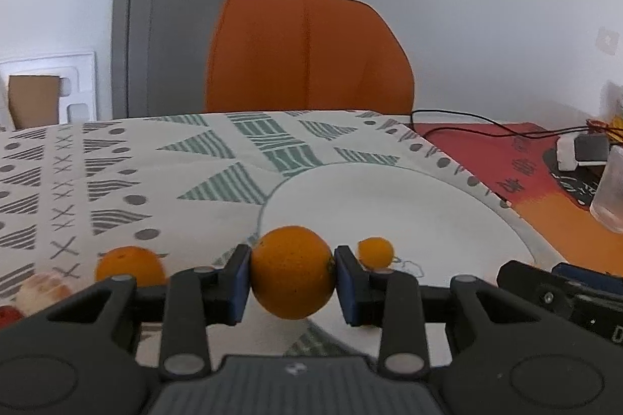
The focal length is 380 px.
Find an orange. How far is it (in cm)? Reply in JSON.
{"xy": [291, 259], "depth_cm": 12.7}
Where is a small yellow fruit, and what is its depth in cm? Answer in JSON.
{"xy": [375, 252], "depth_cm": 25.2}
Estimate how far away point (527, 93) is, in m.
0.781
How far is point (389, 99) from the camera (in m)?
0.796
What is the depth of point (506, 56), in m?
0.824
